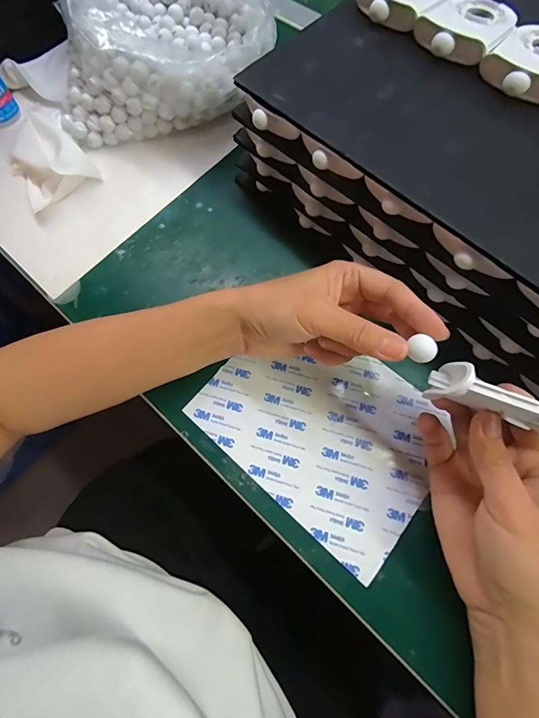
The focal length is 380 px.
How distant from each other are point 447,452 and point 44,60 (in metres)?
0.59

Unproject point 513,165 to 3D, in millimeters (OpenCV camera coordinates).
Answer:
(162, -131, 253)

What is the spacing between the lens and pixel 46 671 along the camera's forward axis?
21.3cm

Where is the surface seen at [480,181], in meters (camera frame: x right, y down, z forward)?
(0.136, -0.117, 0.246)

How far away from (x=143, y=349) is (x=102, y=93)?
11.29 inches

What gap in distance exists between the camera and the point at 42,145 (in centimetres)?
35.0

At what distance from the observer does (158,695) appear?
24.1 centimetres

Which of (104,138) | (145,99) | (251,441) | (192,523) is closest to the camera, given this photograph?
(251,441)

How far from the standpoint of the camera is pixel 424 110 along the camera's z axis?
26.5 centimetres

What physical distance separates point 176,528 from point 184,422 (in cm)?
24.2

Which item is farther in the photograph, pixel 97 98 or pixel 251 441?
pixel 97 98

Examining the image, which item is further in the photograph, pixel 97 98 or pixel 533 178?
pixel 97 98

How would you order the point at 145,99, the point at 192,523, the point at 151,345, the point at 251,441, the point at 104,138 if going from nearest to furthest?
the point at 151,345 → the point at 251,441 → the point at 145,99 → the point at 104,138 → the point at 192,523

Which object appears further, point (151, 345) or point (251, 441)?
point (251, 441)

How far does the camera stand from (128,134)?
0.37m

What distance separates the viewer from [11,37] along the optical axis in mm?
387

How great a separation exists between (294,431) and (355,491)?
60 millimetres

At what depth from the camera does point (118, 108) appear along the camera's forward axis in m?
0.35

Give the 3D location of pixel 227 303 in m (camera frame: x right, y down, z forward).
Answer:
(-0.030, -0.039, 0.254)

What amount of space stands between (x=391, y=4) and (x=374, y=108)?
0.10 m

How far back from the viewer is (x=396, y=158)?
250 millimetres

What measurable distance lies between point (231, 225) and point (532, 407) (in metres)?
0.28

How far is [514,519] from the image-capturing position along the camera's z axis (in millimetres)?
228
